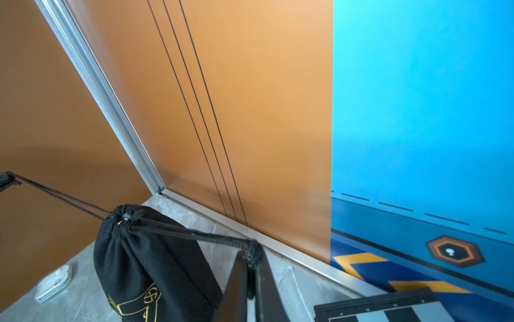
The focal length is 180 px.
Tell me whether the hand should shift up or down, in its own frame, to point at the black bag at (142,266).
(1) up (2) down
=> (2)
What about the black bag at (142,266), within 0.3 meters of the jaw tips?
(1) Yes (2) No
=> (1)
